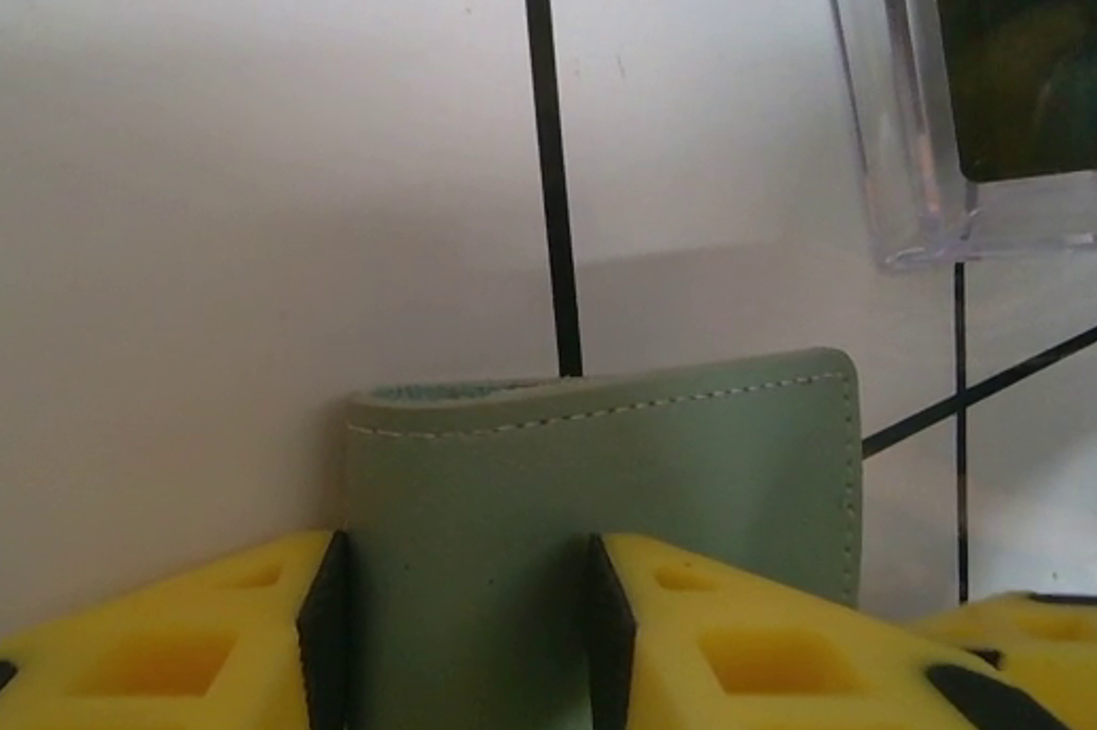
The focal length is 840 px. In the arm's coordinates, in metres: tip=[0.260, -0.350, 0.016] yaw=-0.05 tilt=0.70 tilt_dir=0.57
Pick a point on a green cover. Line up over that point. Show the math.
Green cover: at (481, 485)
Where the gripper would land: (468, 574)
Error right in the image ≈ -0.003 m
Error up in the image ≈ 0.013 m
Image right, in the arm's axes = (cos(yaw), sin(yaw)) = (cos(-0.05), sin(-0.05)) = (0.999, -0.050)
Image up, in the arm's axes = (-sin(yaw), cos(yaw)) = (0.050, 0.999)
Move = error right × image right + error up × image up = -0.003 × (0.999, -0.050) + 0.013 × (0.050, 0.999) = (-0.002, 0.013) m
New position = tip + move = (0.260, -0.350) + (-0.002, 0.013) = (0.258, -0.337) m
Length of the move = √((-0.002)² + 0.013²) = 0.013 m
Lined up before the move (within 0.02 m)? 0.013 < 0.02, so yes
